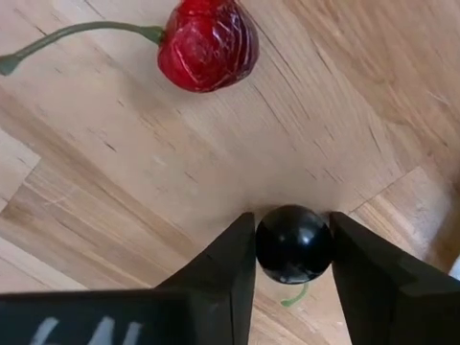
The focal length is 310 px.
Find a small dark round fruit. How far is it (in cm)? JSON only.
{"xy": [293, 233], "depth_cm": 9.3}
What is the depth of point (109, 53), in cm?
8.7
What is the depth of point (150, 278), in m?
0.129
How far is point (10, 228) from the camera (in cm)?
11.8
